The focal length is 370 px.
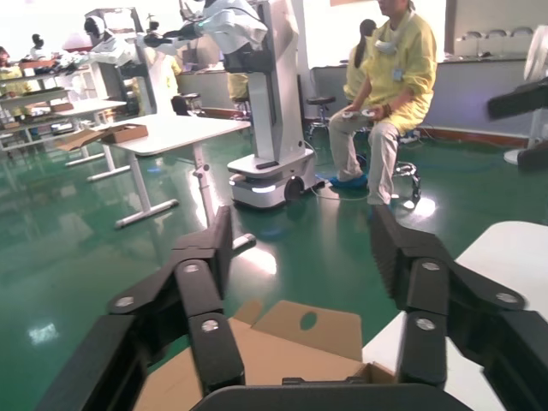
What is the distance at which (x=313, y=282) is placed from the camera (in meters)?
1.644

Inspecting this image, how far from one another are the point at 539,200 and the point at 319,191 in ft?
4.077

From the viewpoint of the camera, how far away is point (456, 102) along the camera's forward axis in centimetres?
316.1

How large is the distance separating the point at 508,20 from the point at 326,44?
1740 mm

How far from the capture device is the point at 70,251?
2.345 m

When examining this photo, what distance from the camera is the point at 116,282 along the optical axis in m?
1.915

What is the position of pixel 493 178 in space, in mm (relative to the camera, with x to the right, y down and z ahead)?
(1343, -165, 2252)

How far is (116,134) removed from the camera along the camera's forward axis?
1.813m

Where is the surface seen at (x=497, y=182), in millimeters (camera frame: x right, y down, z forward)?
(1331, -135, 2197)

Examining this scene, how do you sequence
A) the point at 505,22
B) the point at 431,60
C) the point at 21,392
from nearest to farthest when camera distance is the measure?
the point at 21,392 → the point at 431,60 → the point at 505,22

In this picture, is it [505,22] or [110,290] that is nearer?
[110,290]

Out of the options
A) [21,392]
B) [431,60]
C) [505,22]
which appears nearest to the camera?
[21,392]

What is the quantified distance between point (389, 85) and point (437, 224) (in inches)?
32.39

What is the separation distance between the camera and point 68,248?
2.385m

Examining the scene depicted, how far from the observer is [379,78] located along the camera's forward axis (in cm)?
212.8

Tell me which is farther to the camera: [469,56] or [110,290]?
[469,56]

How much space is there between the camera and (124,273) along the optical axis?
197.9 cm

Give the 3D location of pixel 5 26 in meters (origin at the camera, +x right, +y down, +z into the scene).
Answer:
(-3.082, -2.052, 4.297)

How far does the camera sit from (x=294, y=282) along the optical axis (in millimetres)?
1688

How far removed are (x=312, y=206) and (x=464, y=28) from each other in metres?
2.014

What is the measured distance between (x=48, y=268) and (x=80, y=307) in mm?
608

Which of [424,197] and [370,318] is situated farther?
[424,197]

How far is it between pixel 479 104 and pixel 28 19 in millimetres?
4839
